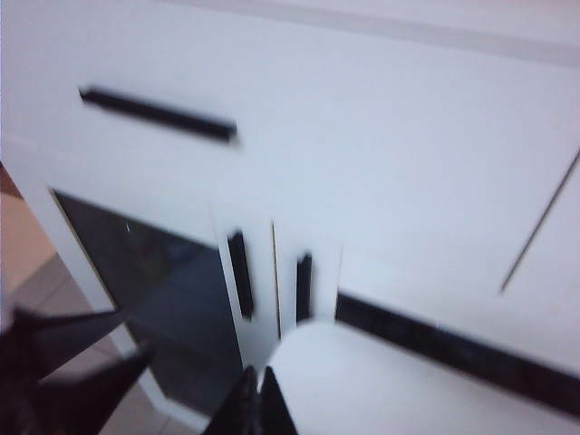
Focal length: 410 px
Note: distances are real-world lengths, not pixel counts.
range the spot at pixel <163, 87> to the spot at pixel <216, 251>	19.5 cm
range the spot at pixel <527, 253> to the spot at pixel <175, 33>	28.9 cm
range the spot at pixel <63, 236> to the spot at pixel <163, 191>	28.4 cm
